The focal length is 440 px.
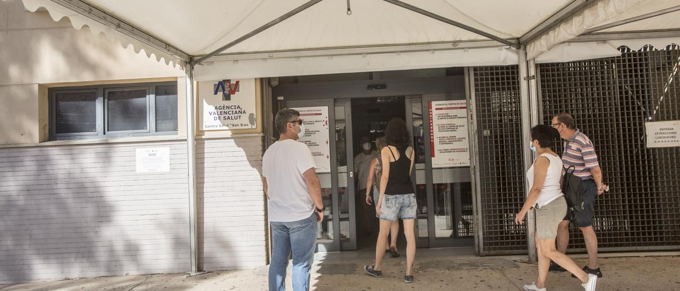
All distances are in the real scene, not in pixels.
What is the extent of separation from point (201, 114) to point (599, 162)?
15.9ft

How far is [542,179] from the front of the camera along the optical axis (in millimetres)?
3605

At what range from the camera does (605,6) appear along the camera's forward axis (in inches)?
135

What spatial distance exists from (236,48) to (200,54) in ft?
1.46

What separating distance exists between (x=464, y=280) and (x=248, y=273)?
96.1 inches

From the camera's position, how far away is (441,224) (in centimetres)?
578

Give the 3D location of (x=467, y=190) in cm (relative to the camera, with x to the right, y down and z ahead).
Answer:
(167, 59, 573)

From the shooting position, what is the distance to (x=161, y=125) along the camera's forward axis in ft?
18.0

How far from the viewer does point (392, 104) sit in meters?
6.30

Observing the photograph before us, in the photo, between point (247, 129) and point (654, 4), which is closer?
point (654, 4)

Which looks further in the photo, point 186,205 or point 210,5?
point 186,205

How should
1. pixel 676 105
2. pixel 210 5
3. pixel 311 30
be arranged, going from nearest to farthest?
pixel 210 5 < pixel 311 30 < pixel 676 105

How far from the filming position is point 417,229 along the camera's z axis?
19.1 feet

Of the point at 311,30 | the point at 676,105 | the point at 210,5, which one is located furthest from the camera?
the point at 676,105

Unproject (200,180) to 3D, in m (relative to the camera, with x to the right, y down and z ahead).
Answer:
(-1.70, 0.43, 5.34)

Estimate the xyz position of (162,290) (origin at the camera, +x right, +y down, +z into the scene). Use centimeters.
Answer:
(-187, 153, 462)

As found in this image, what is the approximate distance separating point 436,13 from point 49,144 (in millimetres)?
4802

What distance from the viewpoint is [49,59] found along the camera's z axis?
542cm

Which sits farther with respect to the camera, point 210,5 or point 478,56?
point 478,56

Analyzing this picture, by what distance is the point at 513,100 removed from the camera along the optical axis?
5379 mm

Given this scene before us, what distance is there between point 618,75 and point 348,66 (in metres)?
3.32

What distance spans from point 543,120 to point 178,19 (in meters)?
4.21

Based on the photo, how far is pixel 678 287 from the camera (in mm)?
4078
